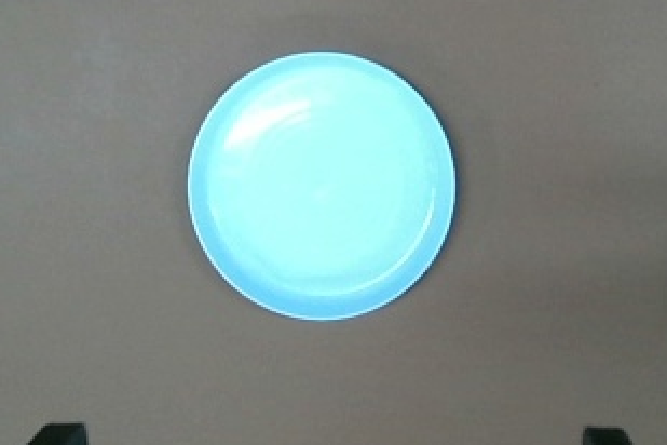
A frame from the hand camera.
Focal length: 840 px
The breadth of the empty light blue plate @ (320, 184) is about 18.6 cm.
From the lens, the empty light blue plate @ (320, 184) is about 59.2 cm away.
